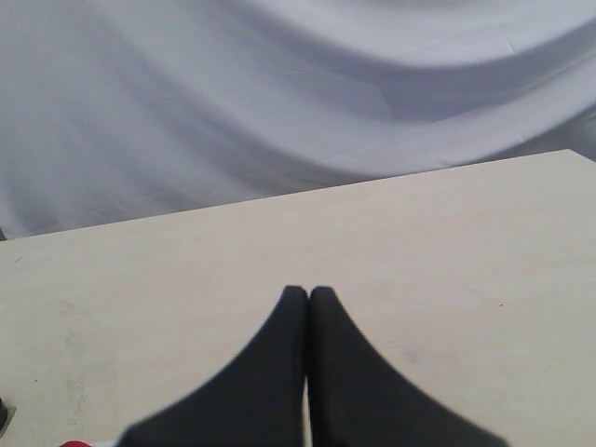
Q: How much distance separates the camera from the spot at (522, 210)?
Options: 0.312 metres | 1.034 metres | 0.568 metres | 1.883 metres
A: 0.568 metres
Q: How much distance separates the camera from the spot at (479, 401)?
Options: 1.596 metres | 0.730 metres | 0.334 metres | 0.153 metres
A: 0.334 metres
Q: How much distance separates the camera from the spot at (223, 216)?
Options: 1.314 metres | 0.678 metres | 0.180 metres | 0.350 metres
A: 0.678 metres
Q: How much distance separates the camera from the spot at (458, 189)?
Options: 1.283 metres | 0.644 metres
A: 0.644 metres
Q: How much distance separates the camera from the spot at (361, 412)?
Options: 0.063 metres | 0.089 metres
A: 0.063 metres
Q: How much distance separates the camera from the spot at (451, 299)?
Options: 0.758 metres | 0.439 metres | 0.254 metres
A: 0.439 metres
